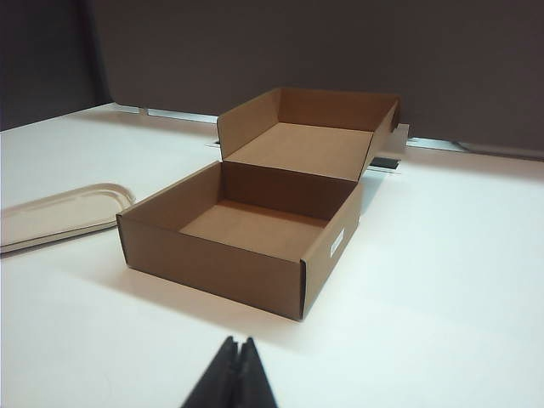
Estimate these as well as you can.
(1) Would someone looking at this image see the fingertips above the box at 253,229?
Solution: nope
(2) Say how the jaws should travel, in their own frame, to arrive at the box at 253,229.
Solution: left 2.6cm, down 19.4cm, forward 32.4cm
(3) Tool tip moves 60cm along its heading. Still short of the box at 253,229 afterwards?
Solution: nope
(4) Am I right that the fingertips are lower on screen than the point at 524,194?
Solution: yep
